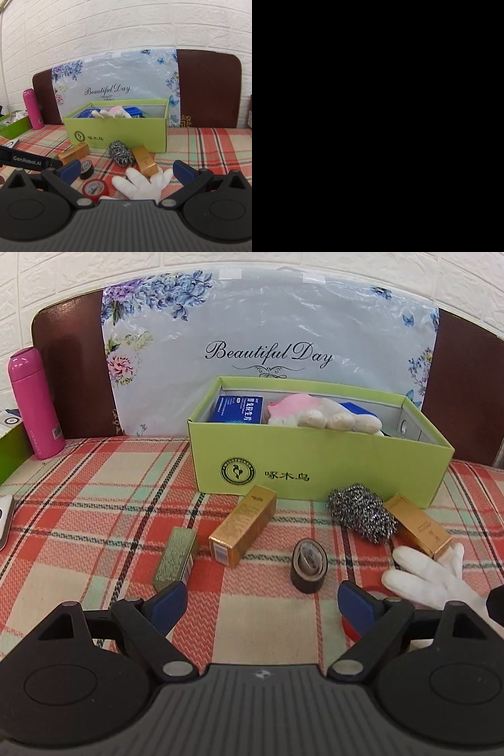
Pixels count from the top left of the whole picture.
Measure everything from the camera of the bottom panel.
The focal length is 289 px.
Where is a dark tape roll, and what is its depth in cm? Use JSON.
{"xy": [309, 565], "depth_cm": 23.3}
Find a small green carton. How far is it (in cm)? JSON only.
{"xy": [175, 560], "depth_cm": 22.7}
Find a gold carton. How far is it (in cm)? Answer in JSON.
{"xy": [244, 525], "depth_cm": 24.7}
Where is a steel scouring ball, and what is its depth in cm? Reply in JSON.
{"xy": [361, 513], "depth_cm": 26.2}
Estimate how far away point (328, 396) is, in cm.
37.8
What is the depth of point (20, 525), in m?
0.27
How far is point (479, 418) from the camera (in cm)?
37.4
